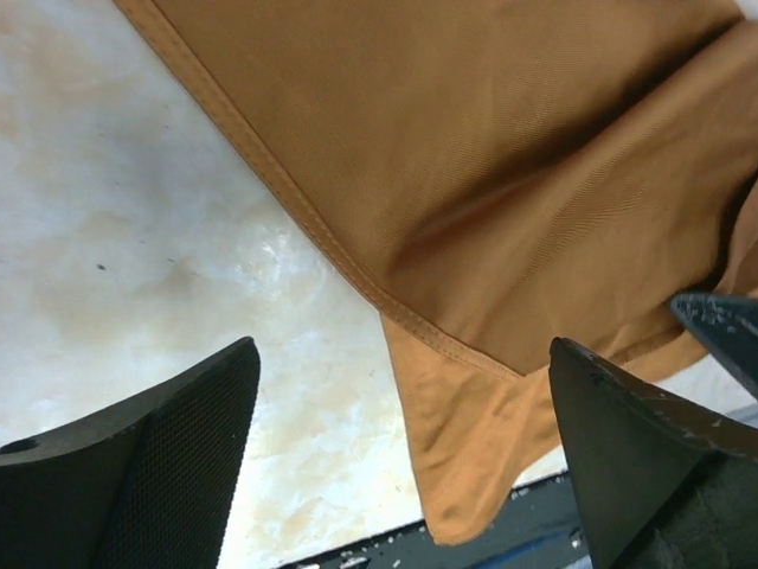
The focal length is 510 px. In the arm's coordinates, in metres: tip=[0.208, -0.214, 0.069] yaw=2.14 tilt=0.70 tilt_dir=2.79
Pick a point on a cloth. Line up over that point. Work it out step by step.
Cloth: pixel (544, 160)
Where the gripper would land: (320, 280)
Offset right in the image ~ 0.103 m
Offset up in the image ~ 0.033 m
Image right, in the arm's axes = (cos(yaw), sin(yaw)) = (cos(2.14), sin(2.14)) = (-0.539, 0.842)
Image up, in the arm's axes = (-sin(yaw), cos(yaw)) = (-0.842, -0.539)
Move = offset right * image right + offset up * image up = 0.103 * (-0.539, 0.842) + 0.033 * (-0.842, -0.539) = (-0.083, 0.069) m
Target = tip + move = (0.208, -0.214) + (-0.083, 0.069) = (0.125, -0.145) m
Length of the move = sqrt((-0.083)**2 + 0.069**2) = 0.108 m
Lined up already (within 0.02 m)? 0.108 >= 0.02, so no
